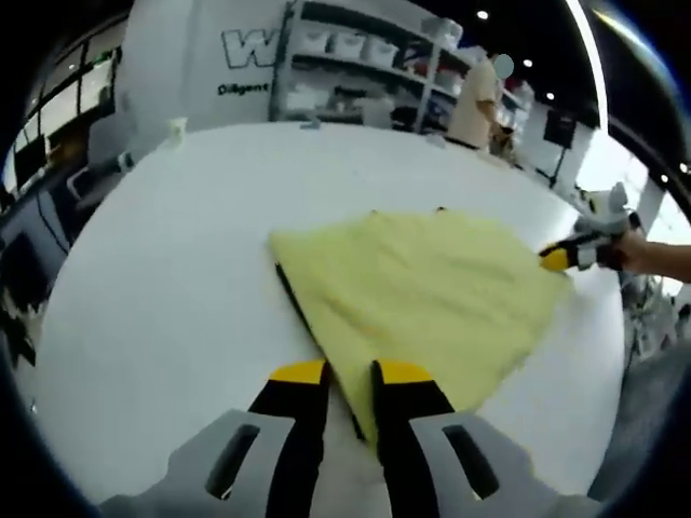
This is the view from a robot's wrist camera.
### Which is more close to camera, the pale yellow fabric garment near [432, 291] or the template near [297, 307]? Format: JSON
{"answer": "template"}

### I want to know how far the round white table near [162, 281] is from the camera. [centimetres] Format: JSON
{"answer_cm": 15.3}

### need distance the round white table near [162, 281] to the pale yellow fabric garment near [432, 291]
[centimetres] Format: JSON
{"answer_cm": 24.1}

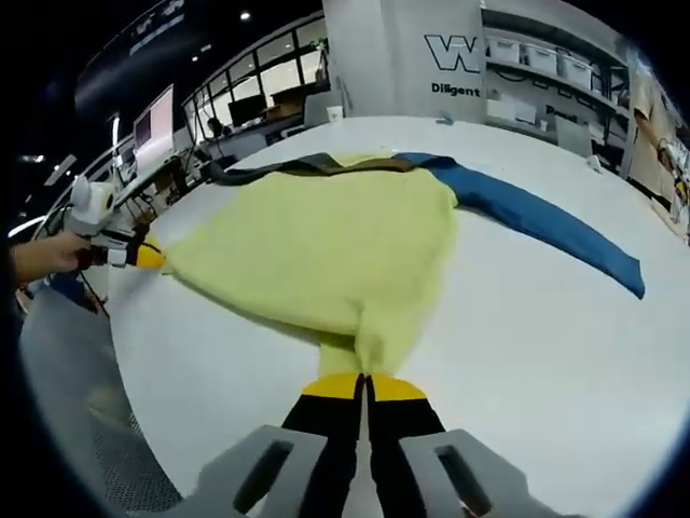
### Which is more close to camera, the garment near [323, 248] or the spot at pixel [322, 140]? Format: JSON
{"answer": "garment near [323, 248]"}

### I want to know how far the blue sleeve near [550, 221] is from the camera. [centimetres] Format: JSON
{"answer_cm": 20.8}

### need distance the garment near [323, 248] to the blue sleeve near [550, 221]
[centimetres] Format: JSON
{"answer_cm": 27.8}

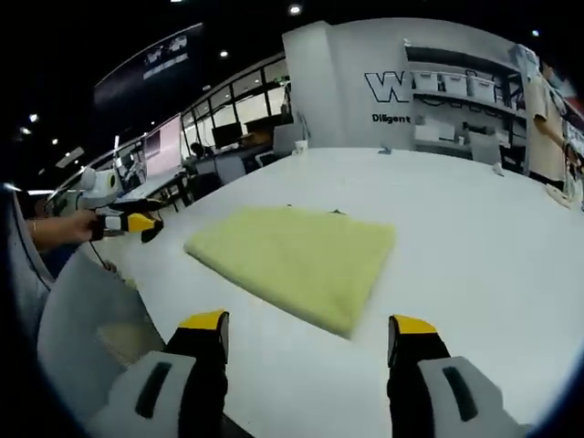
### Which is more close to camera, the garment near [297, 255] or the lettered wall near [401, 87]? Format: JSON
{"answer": "garment"}

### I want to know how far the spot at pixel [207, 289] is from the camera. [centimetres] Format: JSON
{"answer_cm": 26.0}

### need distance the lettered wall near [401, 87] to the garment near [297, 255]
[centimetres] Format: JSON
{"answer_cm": 273.3}

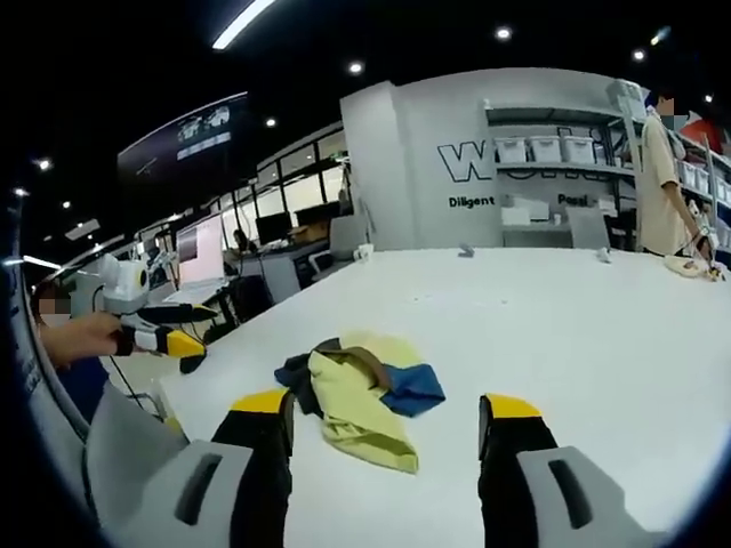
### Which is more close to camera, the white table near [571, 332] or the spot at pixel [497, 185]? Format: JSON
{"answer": "white table near [571, 332]"}

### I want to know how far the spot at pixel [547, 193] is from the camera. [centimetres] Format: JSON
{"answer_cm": 201.8}

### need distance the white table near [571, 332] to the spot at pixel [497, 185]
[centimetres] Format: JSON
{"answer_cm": 182.7}

